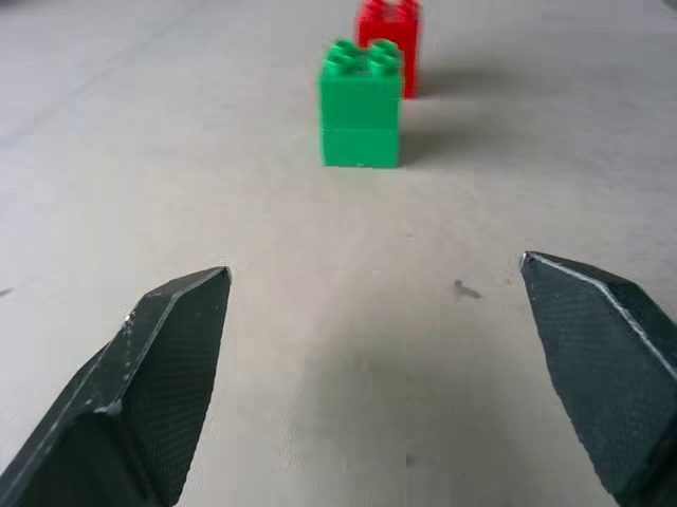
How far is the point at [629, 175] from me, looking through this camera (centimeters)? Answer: Around 16.5 cm
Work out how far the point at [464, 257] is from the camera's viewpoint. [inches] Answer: Around 5.5 in
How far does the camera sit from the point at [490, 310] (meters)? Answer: Around 0.122 m
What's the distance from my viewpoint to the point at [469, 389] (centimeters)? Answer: Around 10.4 cm
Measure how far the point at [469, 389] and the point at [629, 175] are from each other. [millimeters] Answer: Around 123 mm
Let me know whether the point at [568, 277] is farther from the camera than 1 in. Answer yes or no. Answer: Yes
